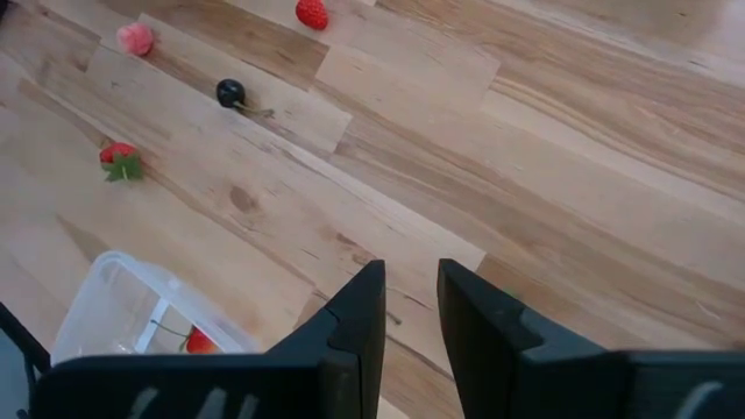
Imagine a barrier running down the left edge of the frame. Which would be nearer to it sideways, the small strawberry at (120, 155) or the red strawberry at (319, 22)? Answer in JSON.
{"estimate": "the small strawberry"}
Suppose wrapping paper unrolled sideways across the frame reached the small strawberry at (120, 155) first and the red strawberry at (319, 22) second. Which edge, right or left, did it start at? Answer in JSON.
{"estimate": "left"}
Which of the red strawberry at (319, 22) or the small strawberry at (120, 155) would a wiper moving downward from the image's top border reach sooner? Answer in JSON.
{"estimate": "the red strawberry"}
